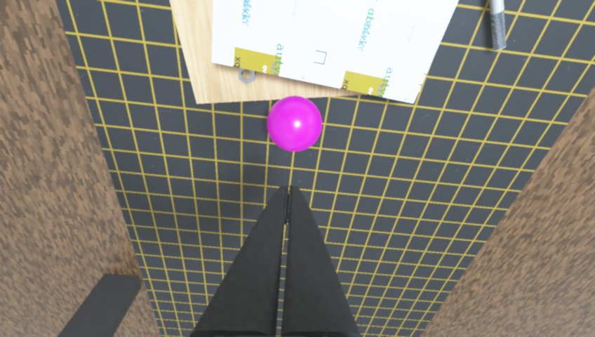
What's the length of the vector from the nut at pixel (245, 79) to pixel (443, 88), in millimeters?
approximately 245 millimeters
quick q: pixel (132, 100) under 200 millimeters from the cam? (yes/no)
no
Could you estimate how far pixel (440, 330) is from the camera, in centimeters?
approximately 204.6 centimeters
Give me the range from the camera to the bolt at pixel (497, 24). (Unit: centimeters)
approximately 27.3 centimeters
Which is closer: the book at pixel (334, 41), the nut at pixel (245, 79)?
the book
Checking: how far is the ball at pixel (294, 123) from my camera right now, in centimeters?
approximately 28.1 centimeters
